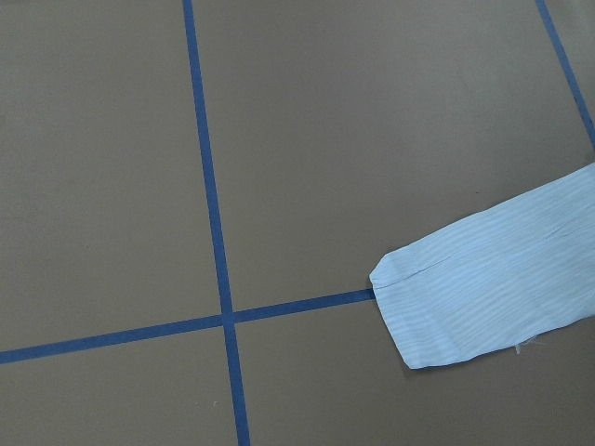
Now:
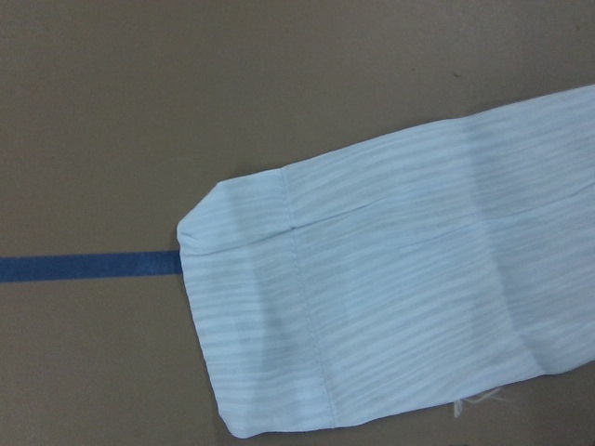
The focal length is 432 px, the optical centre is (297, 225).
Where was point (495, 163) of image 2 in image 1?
[505, 229]
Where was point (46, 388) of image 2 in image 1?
[325, 357]
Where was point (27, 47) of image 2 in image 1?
[296, 211]
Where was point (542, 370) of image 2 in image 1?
[556, 325]
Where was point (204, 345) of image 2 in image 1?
[391, 329]
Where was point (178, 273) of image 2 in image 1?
[372, 298]
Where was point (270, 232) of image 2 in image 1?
[410, 274]
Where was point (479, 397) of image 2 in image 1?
[527, 342]
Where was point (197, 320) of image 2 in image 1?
[386, 318]
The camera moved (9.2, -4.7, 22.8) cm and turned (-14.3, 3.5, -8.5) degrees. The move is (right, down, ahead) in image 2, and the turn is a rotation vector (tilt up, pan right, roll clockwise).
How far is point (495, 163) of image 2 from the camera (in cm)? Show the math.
In image 1: (505, 229)
Lens distortion: small
With the camera's turn undone = (505, 229) rotated by (14.3, -3.5, 8.5) degrees = (482, 150)
Parallax in x = 482 - 495 = -13 px
Pixels from centre = 482 - 297 = 185 px
Depth = (focal length × move right - pixels from centre × move ahead) / parallax = (432 × 9.2 - 185 × 22.8) / (-13) = (3974.4 - 4218) / (-13) = -243.6 / (-13) = 18.7 cm
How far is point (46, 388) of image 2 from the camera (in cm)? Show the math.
In image 1: (325, 357)
Lens distortion: small
With the camera's turn undone = (325, 357) rotated by (14.3, -3.5, 8.5) degrees = (287, 246)
Parallax in x = 287 - 46 = 241 px
Pixels from centre = 287 - 297 = -10 px
Depth = (focal length × move right - pixels from centre × move ahead) / parallax = (432 × 9.2 - (-10) × 22.8) / 241 = (3974.4 - (-228)) / 241 = 4202.4 / 241 = 17.4 cm
